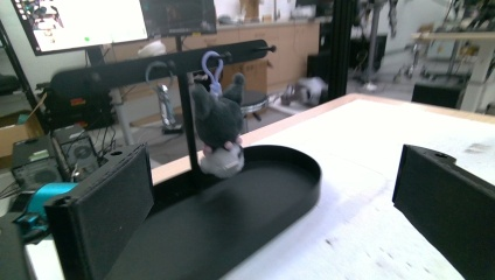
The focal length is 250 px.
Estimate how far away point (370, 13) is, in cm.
361.2
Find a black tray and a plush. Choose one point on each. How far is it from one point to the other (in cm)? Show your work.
Black tray: pixel (207, 226), depth ≈ 30.1 cm
Plush: pixel (218, 118), depth ≈ 29.9 cm
Offset across the image ≈ 13.0 cm
Depth offset = 30.1 - 29.9 = 0.2 cm
Distance = sqrt(offset across the image^2 + depth offset^2) = sqrt(13.0^2 + 0.2^2) = 13.0 cm
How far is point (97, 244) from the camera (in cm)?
6.0
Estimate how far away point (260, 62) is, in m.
2.362
